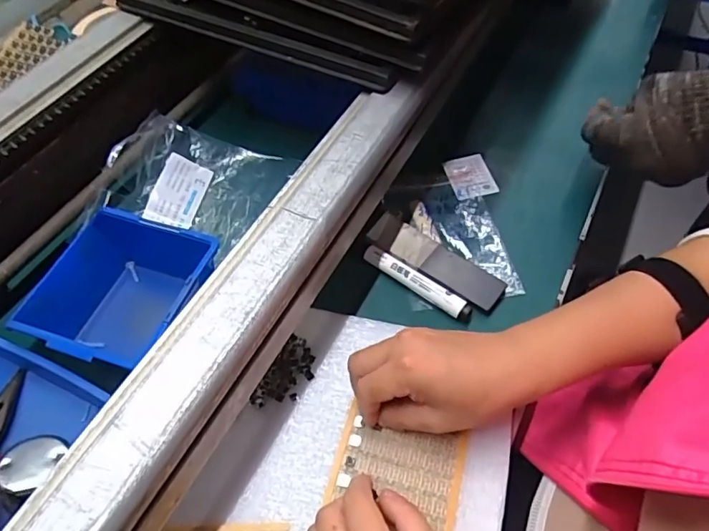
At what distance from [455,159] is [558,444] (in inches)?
11.35

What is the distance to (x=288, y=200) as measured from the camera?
0.349 meters

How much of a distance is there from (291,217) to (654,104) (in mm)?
498

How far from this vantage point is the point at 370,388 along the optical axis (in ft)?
1.069

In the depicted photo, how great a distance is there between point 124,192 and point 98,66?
0.116 m

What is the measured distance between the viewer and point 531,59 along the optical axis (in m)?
0.623

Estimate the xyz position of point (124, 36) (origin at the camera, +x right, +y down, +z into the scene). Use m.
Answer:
(-0.224, -0.223, 0.491)

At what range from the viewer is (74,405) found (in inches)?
15.08

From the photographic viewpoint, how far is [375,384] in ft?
1.059

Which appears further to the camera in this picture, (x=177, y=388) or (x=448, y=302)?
(x=448, y=302)

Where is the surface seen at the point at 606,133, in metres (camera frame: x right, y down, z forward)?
(0.313, -0.164, 0.628)

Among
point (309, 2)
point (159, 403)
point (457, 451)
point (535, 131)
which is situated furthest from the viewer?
point (535, 131)

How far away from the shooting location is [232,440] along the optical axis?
0.363 meters

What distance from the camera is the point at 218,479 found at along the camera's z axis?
34.9cm

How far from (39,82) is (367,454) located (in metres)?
0.415

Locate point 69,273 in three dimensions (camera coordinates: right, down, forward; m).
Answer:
(-0.249, 0.007, 0.441)

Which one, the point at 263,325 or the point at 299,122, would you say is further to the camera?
the point at 299,122

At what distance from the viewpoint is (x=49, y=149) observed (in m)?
0.443

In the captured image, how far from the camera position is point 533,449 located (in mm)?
415

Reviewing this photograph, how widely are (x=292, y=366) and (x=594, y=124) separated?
48.7 cm

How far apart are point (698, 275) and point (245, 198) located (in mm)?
391

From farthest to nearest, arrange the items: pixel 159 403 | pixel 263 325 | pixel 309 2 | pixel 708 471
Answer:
pixel 309 2
pixel 263 325
pixel 159 403
pixel 708 471

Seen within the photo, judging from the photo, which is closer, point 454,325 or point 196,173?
point 454,325
